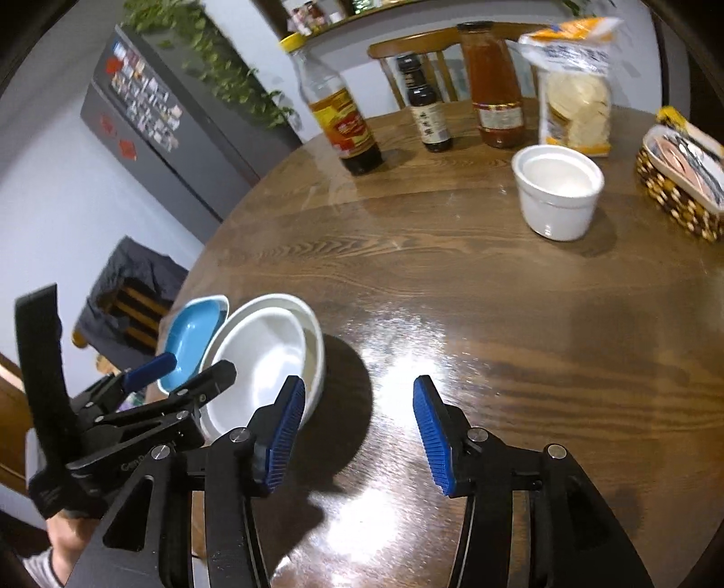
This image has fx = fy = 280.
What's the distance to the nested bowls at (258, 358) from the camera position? 25.1 centimetres, roughly.
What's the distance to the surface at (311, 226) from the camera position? 38.4 centimetres, roughly.
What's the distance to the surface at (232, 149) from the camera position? 104.6 centimetres, roughly.
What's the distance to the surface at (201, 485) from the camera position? 5.9 centimetres, roughly.
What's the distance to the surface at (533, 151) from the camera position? 20.7 centimetres, roughly.
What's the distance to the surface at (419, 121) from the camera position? 33.4 centimetres, roughly.
